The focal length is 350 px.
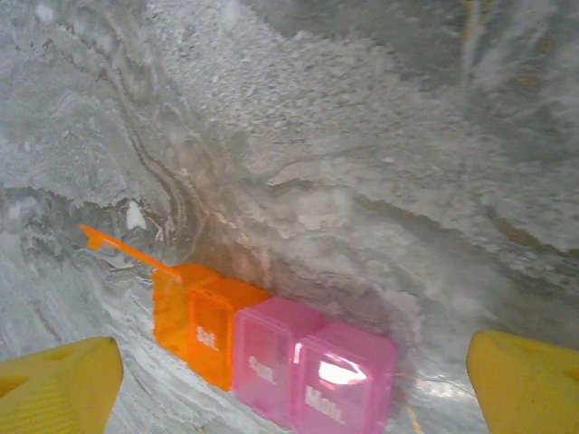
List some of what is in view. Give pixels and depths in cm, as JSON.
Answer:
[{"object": "containers", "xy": [271, 348], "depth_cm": 12.5}]

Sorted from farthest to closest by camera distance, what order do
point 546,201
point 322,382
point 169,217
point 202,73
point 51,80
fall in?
point 51,80 > point 169,217 > point 202,73 > point 322,382 > point 546,201

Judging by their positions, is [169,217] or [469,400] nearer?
[469,400]

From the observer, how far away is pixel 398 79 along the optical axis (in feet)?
0.36

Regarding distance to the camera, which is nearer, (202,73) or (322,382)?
(322,382)

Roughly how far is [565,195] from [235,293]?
114mm

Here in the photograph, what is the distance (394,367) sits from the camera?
0.384ft

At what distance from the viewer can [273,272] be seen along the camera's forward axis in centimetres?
15.0

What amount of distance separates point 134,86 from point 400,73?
15.4 cm

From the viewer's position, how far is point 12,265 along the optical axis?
37.5 cm

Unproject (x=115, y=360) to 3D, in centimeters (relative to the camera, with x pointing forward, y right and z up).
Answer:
(9.3, -4.6, -3.8)

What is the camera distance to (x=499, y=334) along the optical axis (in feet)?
0.28

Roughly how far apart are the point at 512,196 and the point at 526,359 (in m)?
0.04

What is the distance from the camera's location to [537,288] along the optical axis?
9.3cm

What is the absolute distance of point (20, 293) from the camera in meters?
0.37

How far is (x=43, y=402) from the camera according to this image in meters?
0.07

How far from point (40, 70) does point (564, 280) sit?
351 mm

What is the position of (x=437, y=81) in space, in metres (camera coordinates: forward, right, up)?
(0.103, 0.043, 0.040)
